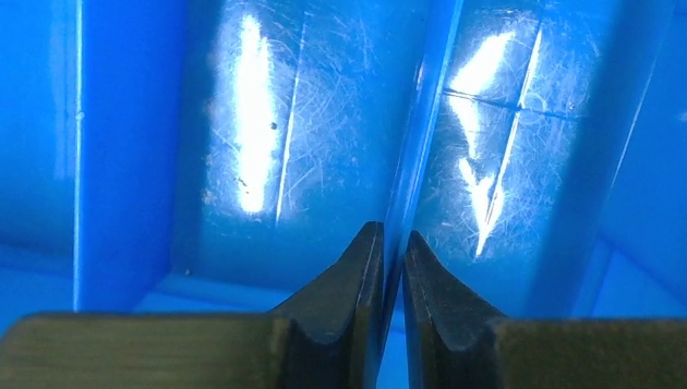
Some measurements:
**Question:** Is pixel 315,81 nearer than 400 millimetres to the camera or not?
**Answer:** Yes

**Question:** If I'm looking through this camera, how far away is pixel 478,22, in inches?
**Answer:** It's 5.9 inches away.

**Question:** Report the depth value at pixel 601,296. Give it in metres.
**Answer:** Estimated at 0.159 metres.

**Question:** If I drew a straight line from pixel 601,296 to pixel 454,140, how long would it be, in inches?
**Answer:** Just about 3.0 inches.

